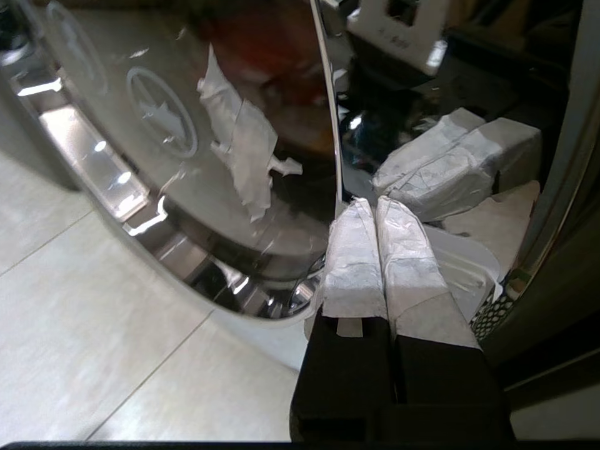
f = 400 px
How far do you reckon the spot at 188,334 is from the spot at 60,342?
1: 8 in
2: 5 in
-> 1: 8 in
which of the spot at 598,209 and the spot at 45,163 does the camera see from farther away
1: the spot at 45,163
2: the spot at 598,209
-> 1: the spot at 45,163
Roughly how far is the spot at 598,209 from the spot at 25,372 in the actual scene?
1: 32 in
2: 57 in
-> 1: 32 in
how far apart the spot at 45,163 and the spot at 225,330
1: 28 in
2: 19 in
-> 2: 19 in
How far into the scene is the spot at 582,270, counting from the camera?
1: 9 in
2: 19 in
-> 1: 9 in
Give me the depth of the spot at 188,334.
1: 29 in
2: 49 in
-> 1: 29 in
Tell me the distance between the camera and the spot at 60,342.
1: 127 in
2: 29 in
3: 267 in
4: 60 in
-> 2: 29 in
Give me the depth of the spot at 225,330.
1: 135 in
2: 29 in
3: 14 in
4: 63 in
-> 2: 29 in
